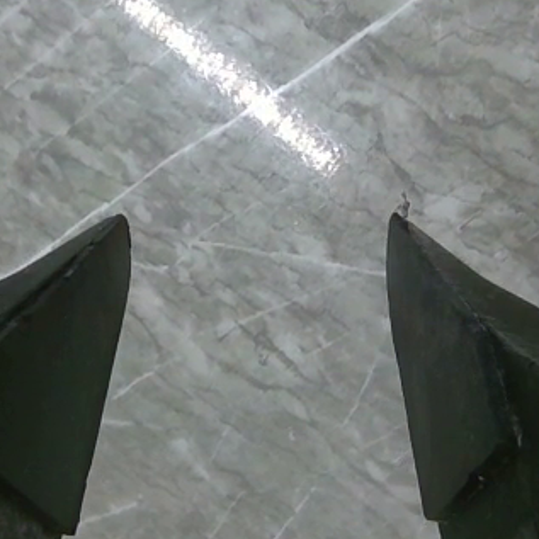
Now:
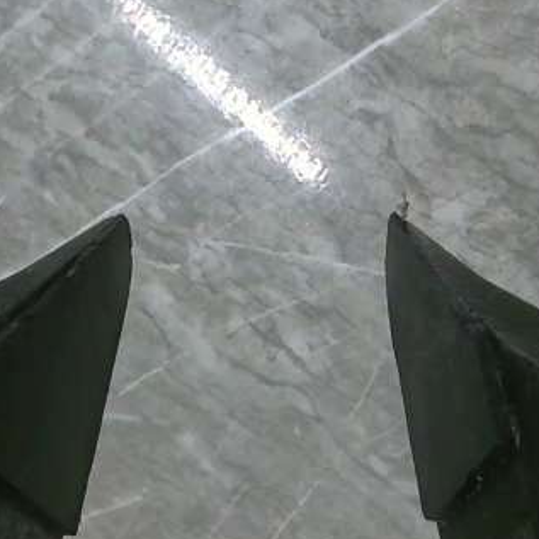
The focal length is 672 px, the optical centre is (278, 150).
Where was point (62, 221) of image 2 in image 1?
[48, 223]
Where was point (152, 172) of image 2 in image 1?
[137, 171]
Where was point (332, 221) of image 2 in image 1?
[321, 220]
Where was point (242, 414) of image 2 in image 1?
[235, 418]
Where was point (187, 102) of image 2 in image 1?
[170, 99]
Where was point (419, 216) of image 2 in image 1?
[413, 213]
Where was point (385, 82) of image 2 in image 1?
[372, 72]
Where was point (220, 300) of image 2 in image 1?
[209, 302]
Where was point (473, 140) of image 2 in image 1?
[466, 132]
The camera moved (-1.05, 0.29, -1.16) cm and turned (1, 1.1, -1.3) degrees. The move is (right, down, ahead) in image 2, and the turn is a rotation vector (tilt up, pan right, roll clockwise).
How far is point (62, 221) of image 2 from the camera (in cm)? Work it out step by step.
Match in image 1: (48, 223)
Lens distortion: small
With the camera's turn undone = (48, 223) rotated by (-1, -1.1, 1.3) degrees = (31, 230)
Parallax in x = 31 - 62 = -31 px
Pixels from centre = 31 - 278 = -247 px
Depth = (focal length * move right - pixels from centre * move ahead) / parallax = (672 * (-1.05) - (-247) * (-1.16)) / (-31) = (-705.6 - 286.52) / (-31) = -992.12 / (-31) = 32.0 cm
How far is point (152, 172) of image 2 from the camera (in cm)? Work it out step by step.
Match in image 1: (137, 171)
Lens distortion: small
With the camera's turn undone = (137, 171) rotated by (-1, -1.1, 1.3) degrees = (123, 179)
Parallax in x = 123 - 152 = -29 px
Pixels from centre = 123 - 278 = -155 px
Depth = (focal length * move right - pixels from centre * move ahead) / parallax = (672 * (-1.05) - (-155) * (-1.16)) / (-29) = (-705.6 - 179.8) / (-29) = -885.4 / (-29) = 30.5 cm
